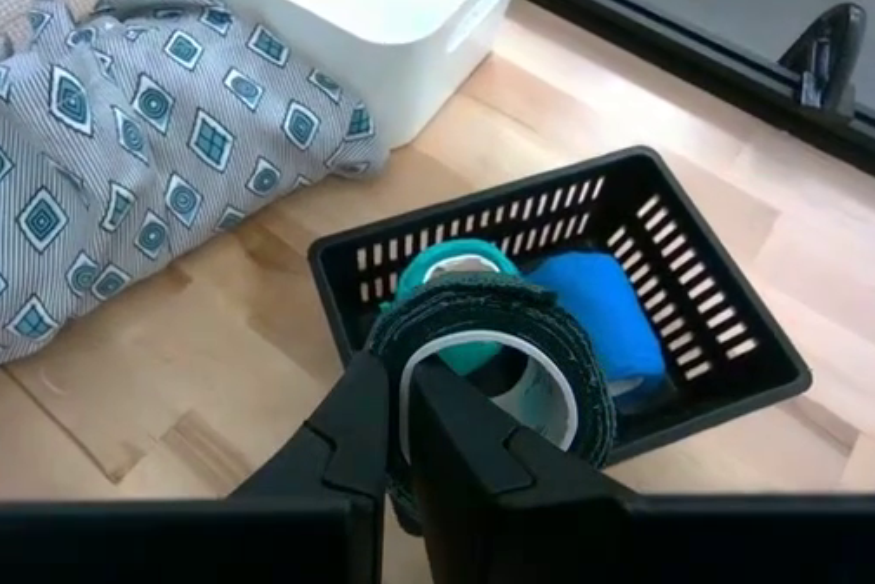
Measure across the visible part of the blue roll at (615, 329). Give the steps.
True size ≈ 6.7 cm
Opposite edges: (560, 253), (658, 388)
Apparent size = √((658 - 560)² + (388 - 253)²) = 167 px
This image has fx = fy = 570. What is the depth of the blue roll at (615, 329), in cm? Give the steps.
Distance = focal length · true size / apparent size = 570 · 6.7 / 167 = 22.9 cm
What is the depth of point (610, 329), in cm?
21.8
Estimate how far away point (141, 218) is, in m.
0.237
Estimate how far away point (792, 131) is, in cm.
31.2
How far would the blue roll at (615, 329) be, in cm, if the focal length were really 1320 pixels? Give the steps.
Distance = focal length · true size / apparent size = 1320 · 6.7 / 167 = 53.0 cm
